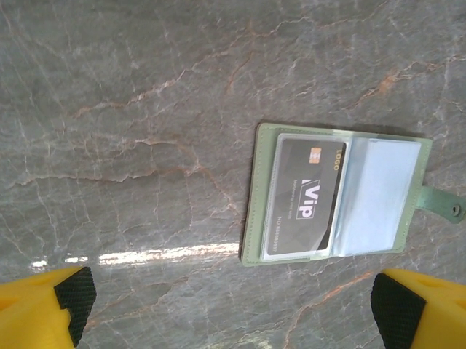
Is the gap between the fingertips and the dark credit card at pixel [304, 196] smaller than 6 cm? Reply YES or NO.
NO
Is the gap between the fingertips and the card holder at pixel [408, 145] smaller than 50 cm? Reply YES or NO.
YES
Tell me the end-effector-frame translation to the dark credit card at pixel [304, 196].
right by 5.1 cm / down by 3.2 cm / forward by 11.1 cm
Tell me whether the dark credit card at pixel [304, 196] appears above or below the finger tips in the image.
above
